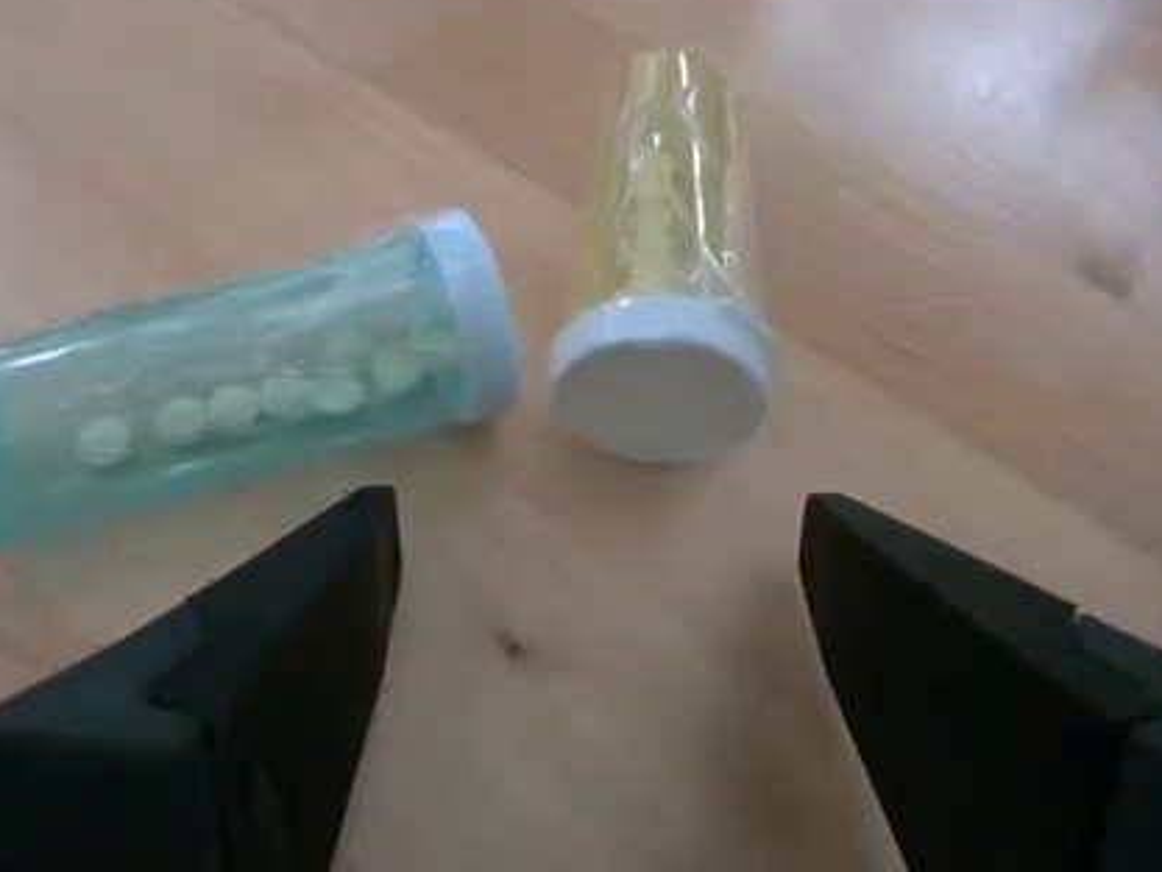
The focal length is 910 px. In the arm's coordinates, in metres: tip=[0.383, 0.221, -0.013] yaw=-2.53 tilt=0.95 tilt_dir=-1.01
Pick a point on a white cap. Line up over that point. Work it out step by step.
White cap: at (659, 357)
Spot straight below the gripper: (608, 540)
Gap right in the picture ~ 0.003 m
Gap up in the picture ~ 0.013 m
Picture right, in the arm's axes = (cos(yaw), sin(yaw)) = (cos(-2.53), sin(-2.53)) = (-0.819, -0.574)
Picture up, in the arm's axes = (-sin(yaw), cos(yaw)) = (0.574, -0.819)
Move = gap right * picture right + gap up * picture up = 0.003 * (-0.819, -0.574) + 0.013 * (0.574, -0.819) = (0.005, -0.012) m
Target = tip + move = (0.383, 0.221) + (0.005, -0.012) = (0.388, 0.209) m
Distance to move = sqrt(0.005**2 + (-0.012)**2) = 0.013 m
Already lined up (within 0.02 m)? 0.013 < 0.02, so yes
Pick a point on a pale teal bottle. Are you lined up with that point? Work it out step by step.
Pale teal bottle: at (213, 385)
Spot straight below the gripper: (608, 540)
Gap right in the picture ~ -0.046 m
Gap up in the picture ~ 0.006 m
Picture right, in the arm's axes = (cos(yaw), sin(yaw)) = (cos(-2.53), sin(-2.53)) = (-0.819, -0.574)
Picture up, in the arm's axes = (-sin(yaw), cos(yaw)) = (0.574, -0.819)
Move = gap right * picture right + gap up * picture up = -0.046 * (-0.819, -0.574) + 0.006 * (0.574, -0.819) = (0.041, 0.021) m
Target = tip + move = (0.383, 0.221) + (0.041, 0.021) = (0.424, 0.242) m
Distance to move = sqrt(0.041**2 + 0.021**2) = 0.046 m
Lined up (within 0.02 m)? 0.046 >= 0.02, so no
